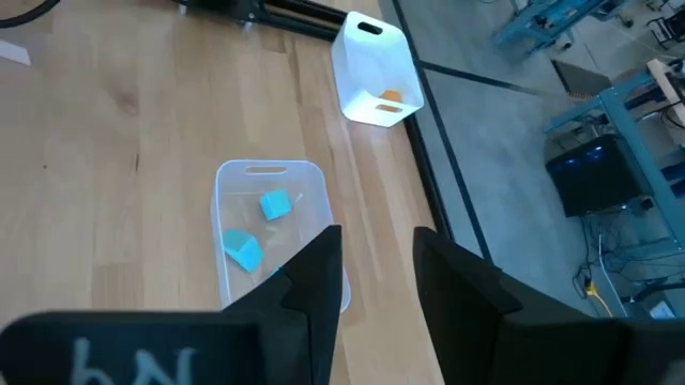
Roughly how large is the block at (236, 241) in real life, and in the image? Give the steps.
Physical span ≈ 6.1 cm
Opposite edges: (225, 230), (258, 263)
Span in pixels = sqrt((258 - 225)^2 + (263 - 230)^2) = 47 px
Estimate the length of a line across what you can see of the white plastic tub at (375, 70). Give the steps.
Physical span ≈ 15.9 cm
Opposite edges: (335, 78), (411, 58)
Span in pixels = sqrt((411 - 335)^2 + (78 - 58)^2) = 79 px
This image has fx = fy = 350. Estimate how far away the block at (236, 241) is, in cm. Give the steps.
Depth = focal length * physical span / span in pixels = 350 * 6.1 / 47 = 45.4 cm
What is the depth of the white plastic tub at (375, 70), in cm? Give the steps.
Depth = focal length * physical span / span in pixels = 350 * 15.9 / 79 = 70.4 cm
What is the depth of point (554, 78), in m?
3.657
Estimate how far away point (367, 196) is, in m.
0.598
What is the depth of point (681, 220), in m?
2.183
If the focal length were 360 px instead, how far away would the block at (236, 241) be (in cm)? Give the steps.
Depth = focal length * physical span / span in pixels = 360 * 6.1 / 47 = 46.7 cm
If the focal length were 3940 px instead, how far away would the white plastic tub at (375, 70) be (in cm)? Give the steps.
Depth = focal length * physical span / span in pixels = 3940 * 15.9 / 79 = 793.0 cm
